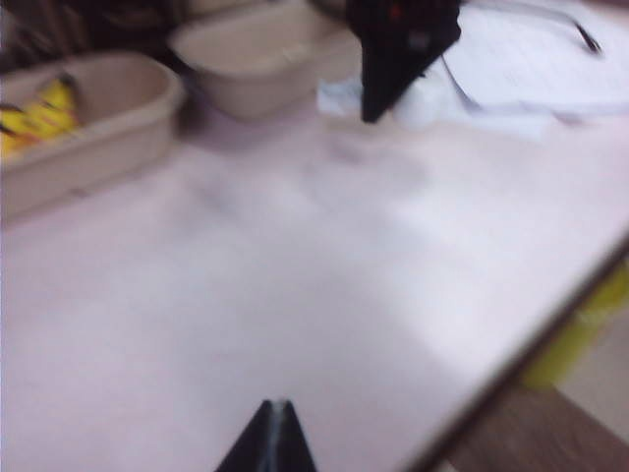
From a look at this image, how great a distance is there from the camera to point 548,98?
386 millimetres

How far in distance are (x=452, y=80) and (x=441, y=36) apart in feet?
0.64

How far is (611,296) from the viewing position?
79.0 centimetres

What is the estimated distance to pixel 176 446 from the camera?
0.18 metres

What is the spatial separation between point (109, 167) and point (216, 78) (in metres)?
0.10

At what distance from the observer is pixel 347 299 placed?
0.23 metres

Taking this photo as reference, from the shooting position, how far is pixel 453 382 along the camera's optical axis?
202mm

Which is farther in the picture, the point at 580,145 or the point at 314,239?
the point at 580,145

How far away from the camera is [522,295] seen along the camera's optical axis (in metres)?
0.24

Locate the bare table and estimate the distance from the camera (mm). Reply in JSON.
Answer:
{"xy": [296, 296], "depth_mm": 237}

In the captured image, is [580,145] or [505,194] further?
[580,145]

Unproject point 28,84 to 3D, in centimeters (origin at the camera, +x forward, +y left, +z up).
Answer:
(31.6, 20.8, 10.8)

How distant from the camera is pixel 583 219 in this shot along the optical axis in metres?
0.28

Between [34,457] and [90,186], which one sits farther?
[90,186]

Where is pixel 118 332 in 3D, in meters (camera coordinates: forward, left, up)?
(0.223, 0.101, -0.047)

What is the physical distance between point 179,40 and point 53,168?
156 millimetres

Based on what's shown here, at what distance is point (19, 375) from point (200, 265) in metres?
0.10

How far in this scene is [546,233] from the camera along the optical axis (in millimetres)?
269
